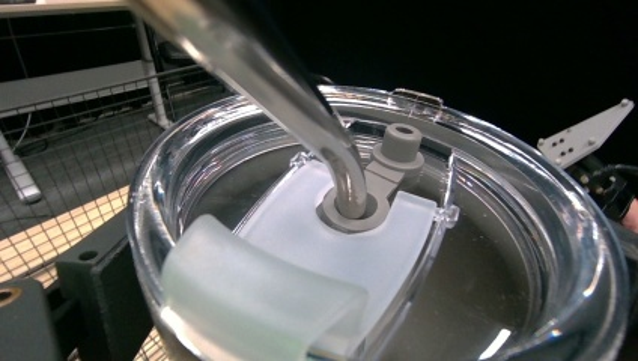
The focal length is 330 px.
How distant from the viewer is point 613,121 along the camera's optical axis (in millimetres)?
311

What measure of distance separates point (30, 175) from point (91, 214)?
62.40 inches

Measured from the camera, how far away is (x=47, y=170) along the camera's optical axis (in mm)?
1661

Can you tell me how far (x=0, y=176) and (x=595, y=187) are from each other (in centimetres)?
220.5

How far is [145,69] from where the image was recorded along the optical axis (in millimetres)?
2016

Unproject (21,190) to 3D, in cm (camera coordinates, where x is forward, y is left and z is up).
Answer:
(144.8, 132.9, -4.2)

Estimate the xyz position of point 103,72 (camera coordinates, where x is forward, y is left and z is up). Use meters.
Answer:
(1.845, 1.231, 0.615)

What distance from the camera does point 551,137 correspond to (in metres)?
0.35

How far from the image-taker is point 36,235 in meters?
0.36

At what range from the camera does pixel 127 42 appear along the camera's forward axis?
190.5 cm

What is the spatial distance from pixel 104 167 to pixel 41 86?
19.47 inches

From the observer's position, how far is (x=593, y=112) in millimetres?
344

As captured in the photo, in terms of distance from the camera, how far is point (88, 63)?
179.3cm

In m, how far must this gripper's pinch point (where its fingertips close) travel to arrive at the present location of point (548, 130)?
0.37

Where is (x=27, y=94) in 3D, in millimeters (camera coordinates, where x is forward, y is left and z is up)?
(1619, 1455, 434)

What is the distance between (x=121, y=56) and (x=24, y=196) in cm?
94.7

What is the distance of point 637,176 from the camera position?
1.035 ft

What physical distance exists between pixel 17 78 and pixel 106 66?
15.73 inches

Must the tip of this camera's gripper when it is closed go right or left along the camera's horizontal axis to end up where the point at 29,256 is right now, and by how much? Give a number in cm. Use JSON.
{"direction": "left", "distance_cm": 31.2}

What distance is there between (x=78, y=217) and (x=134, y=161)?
1612 mm
